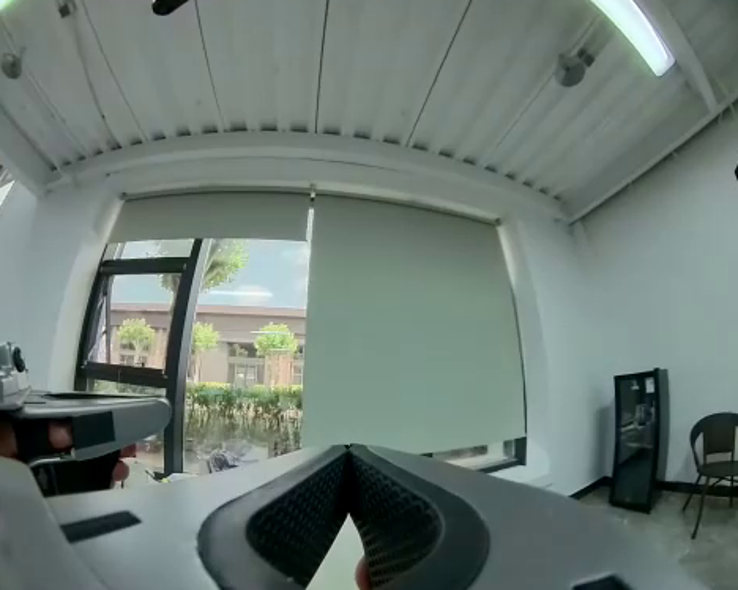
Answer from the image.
From where the camera is, is the spot at pixel (188, 142) the more distant one compared to the spot at pixel (218, 442)? (Y/N)
Y
Please determine whether the spot at pixel (275, 267) is closer to the camera than the spot at pixel (231, 363). (Y/N)
N
Estimate the distance from the camera to the spot at pixel (344, 403).
Roughly 4.3 ft.
Which is closer to where the photo was taken from, the spot at pixel (513, 265) or the spot at pixel (464, 410)?
Going with the spot at pixel (464, 410).
how far between the spot at pixel (464, 410) and the spot at pixel (344, 403)
I'd say 2.7 ft.
